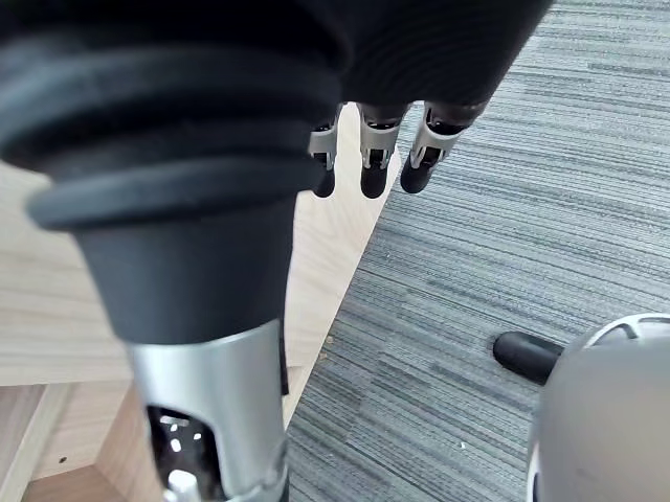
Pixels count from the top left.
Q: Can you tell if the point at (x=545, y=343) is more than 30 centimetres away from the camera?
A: Yes
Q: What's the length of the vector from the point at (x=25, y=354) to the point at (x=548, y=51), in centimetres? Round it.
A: About 92 centimetres
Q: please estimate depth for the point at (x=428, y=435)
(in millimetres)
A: About 525 millimetres
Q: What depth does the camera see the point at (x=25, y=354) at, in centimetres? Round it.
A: About 23 centimetres
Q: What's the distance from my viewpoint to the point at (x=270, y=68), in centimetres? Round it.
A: About 5 centimetres
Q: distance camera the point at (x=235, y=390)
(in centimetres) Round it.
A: About 6 centimetres
